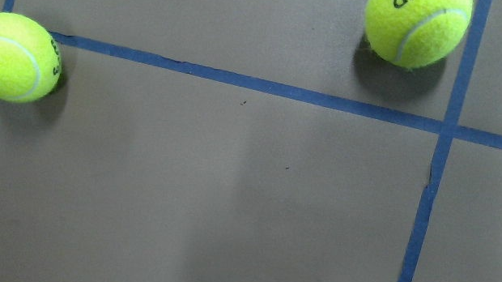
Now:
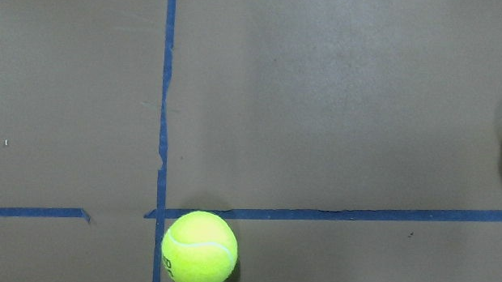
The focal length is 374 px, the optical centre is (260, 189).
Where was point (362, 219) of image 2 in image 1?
[200, 75]
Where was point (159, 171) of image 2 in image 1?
out of view
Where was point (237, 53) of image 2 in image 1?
out of view
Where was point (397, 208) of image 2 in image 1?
[239, 72]
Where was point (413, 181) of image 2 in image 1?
[263, 47]
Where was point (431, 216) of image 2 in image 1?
[269, 88]
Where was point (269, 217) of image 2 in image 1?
[109, 52]
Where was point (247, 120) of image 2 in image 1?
out of view
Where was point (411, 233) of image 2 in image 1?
[244, 101]
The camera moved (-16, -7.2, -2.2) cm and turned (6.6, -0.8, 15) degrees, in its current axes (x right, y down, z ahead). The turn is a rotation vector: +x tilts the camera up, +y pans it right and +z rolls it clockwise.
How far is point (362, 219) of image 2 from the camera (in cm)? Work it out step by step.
In image 1: (200, 75)
Lens distortion: small
Corrected for the turn = (200, 75) rotated by (-6.6, 0.8, -15) degrees = (186, 138)
Disparity in x = 186 - 362 = -176 px
Pixels from centre = 186 - 260 = -74 px
Depth = (focal length * move right - pixels from centre * move ahead) / disparity = (374 * (-16) - (-74) * (-2.2)) / (-176) = (-5984 - 162.8) / (-176) = -6146.8 / (-176) = 34.9 cm
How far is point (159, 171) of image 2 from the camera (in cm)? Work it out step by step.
In image 1: out of view, so can't triangulate
Depth ~ 39.1 cm
